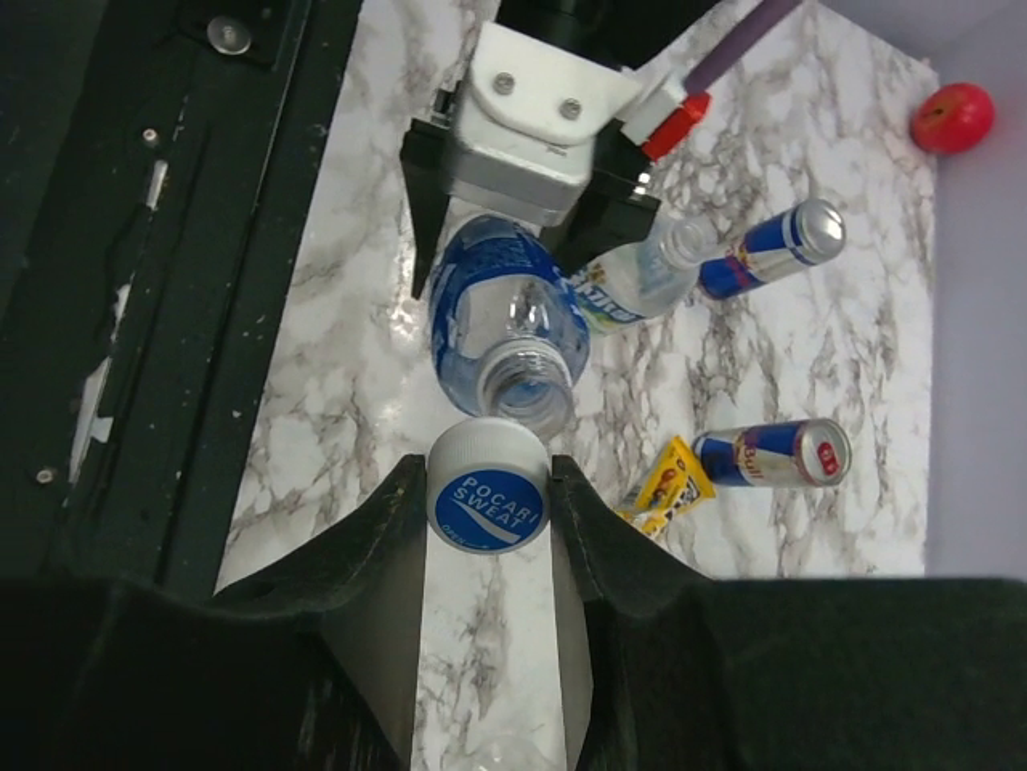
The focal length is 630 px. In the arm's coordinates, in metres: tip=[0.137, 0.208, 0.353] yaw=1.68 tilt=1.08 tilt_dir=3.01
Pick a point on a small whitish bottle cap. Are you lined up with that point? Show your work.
Small whitish bottle cap: pixel (487, 465)
Spot straight below the gripper: (492, 472)
Offset right in the image ≈ -0.007 m
Offset up in the image ≈ 0.001 m
Image right, in the arm's axes = (cos(yaw), sin(yaw)) = (cos(1.68), sin(1.68)) = (-0.109, 0.994)
Image up, in the arm's axes = (-sin(yaw), cos(yaw)) = (-0.994, -0.109)
Move = offset right × image right + offset up × image up = -0.007 × (-0.109, 0.994) + 0.001 × (-0.994, -0.109) = (0.000, -0.007) m
Goal = tip + move = (0.137, 0.208) + (0.000, -0.007) = (0.137, 0.201) m
Length of the move = √(0.000² + (-0.007)²) = 0.007 m
Lined up (within 0.02 m)? 0.007 < 0.02, so yes
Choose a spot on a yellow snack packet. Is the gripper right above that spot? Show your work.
Yellow snack packet: pixel (676, 482)
Spot straight below the gripper: (492, 472)
Offset right in the image ≈ 0.286 m
Offset up in the image ≈ 0.000 m
Image right, in the arm's axes = (cos(yaw), sin(yaw)) = (cos(1.68), sin(1.68)) = (-0.109, 0.994)
Image up, in the arm's axes = (-sin(yaw), cos(yaw)) = (-0.994, -0.109)
Move = offset right × image right + offset up × image up = 0.286 × (-0.109, 0.994) + 0.000 × (-0.994, -0.109) = (-0.031, 0.284) m
Goal = tip + move = (0.137, 0.208) + (-0.031, 0.284) = (0.106, 0.492) m
Length of the move = √((-0.031)² + 0.284²) = 0.286 m
Lined up (within 0.02 m)? 0.286 ≥ 0.02, so no
